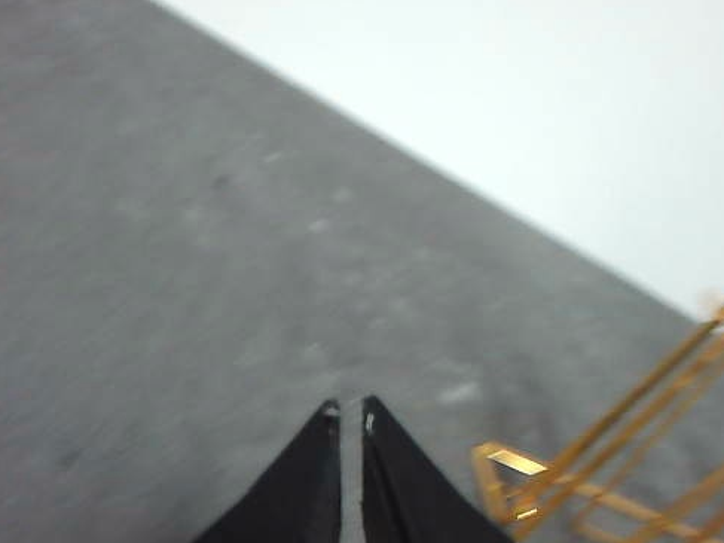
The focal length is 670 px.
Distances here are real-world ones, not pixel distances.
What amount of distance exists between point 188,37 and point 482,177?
0.339 meters

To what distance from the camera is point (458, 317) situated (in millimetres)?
508

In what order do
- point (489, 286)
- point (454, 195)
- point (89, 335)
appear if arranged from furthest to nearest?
point (454, 195)
point (489, 286)
point (89, 335)

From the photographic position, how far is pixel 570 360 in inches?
22.06

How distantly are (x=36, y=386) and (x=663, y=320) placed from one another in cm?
70.6

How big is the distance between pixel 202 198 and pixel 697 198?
22.59 inches

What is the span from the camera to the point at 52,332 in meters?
0.290

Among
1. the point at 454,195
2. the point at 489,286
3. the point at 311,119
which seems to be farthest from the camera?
the point at 454,195

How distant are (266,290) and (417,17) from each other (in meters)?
0.383

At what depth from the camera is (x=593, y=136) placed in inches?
28.32

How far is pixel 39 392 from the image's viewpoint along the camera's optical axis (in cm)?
26.5

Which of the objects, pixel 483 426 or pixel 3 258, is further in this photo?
pixel 483 426

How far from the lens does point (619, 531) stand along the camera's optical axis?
415 millimetres

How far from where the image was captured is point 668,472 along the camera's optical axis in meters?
0.506

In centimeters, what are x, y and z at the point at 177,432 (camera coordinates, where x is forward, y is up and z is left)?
(28.7, -6.8, 7.8)

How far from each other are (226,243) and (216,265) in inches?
1.06

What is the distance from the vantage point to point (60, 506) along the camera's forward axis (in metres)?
0.236

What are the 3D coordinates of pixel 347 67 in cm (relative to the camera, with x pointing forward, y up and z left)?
(68.5, 20.8, 1.5)

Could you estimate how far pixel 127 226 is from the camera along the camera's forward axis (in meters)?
0.372

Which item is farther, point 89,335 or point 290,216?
point 290,216

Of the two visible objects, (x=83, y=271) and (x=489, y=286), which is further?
(x=489, y=286)

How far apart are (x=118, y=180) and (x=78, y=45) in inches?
6.61

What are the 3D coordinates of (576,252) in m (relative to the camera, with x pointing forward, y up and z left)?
(0.798, 0.023, -0.251)
